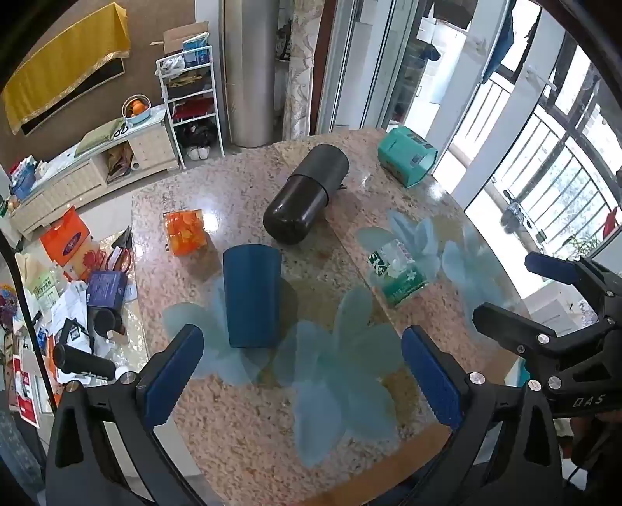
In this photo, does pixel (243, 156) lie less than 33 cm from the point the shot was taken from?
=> Nope
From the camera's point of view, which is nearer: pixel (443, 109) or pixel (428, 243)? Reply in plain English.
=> For pixel (443, 109) versus pixel (428, 243), closer to the camera is pixel (428, 243).
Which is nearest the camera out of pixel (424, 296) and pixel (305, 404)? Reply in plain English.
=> Comparing pixel (424, 296) with pixel (305, 404), the nearer to the camera is pixel (305, 404).
